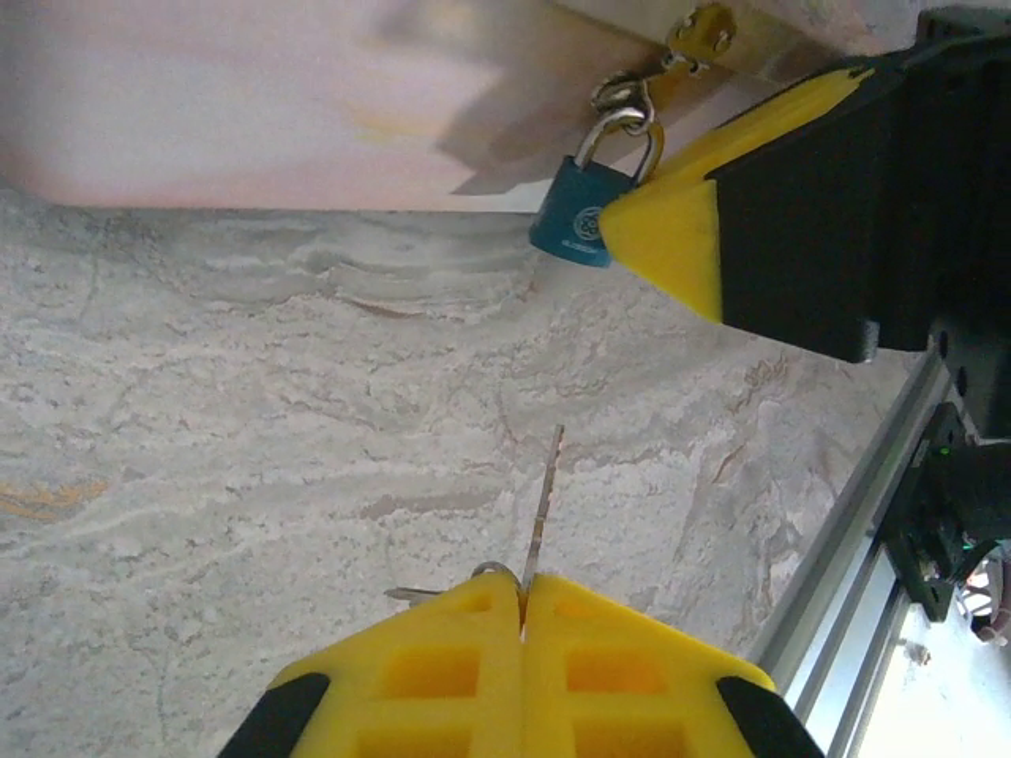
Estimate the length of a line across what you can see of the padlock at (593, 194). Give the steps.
Physical span ≈ 4.3 cm
Opposite edges: (563, 258), (636, 108)
Apparent span = √((636 - 563)² + (258 - 108)²) = 167 px
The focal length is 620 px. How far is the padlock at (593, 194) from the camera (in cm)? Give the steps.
Distance = focal length × physical span / apparent span = 620 × 4.3 / 167 = 16.0 cm
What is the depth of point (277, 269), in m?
0.16
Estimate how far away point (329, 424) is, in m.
0.16
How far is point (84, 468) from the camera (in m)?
0.13
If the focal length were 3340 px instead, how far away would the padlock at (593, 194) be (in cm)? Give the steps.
Distance = focal length × physical span / apparent span = 3340 × 4.3 / 167 = 86.0 cm
